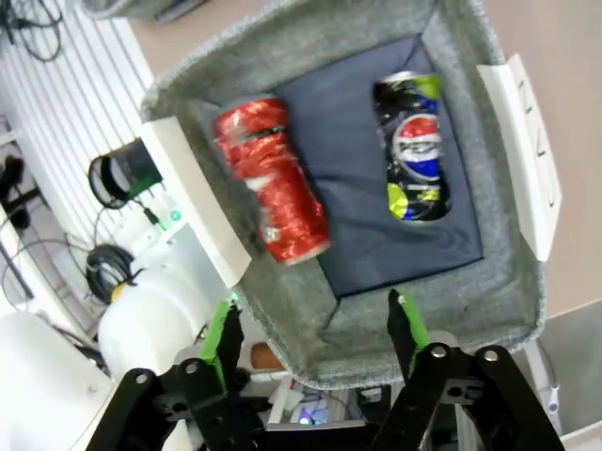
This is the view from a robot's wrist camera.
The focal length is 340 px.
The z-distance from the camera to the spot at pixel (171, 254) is 41.9 cm.
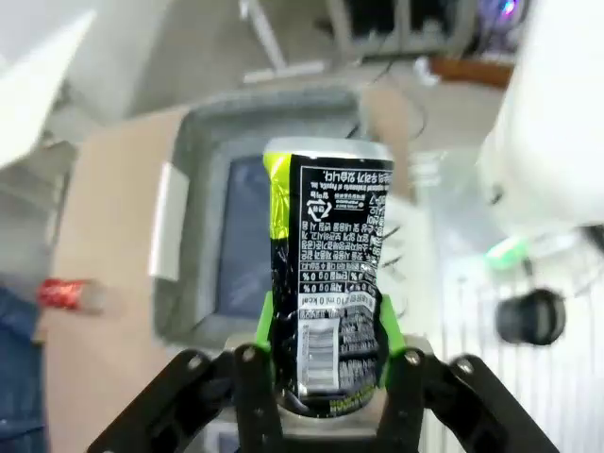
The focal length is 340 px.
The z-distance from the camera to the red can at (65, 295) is 42.3 cm.
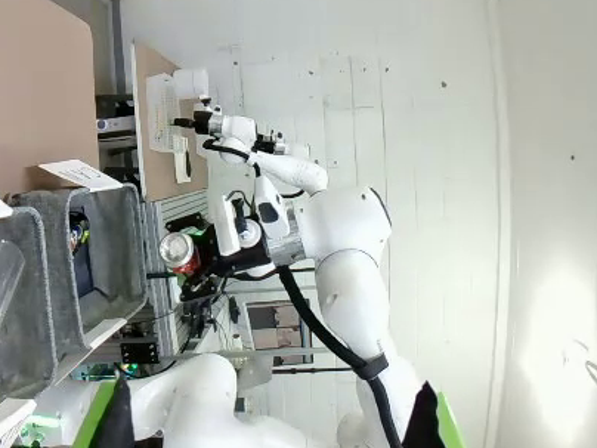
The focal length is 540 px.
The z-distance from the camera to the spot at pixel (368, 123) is 354.2 cm.
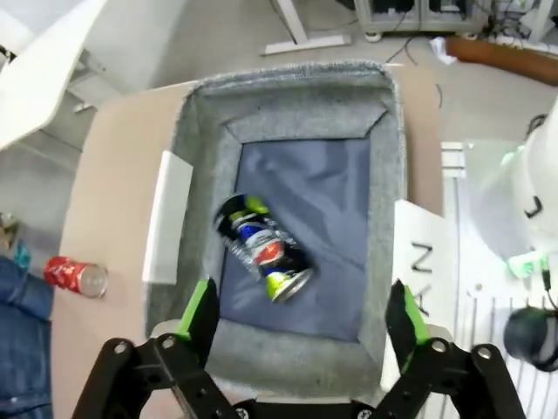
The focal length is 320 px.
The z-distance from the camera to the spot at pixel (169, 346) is 9.2 cm.
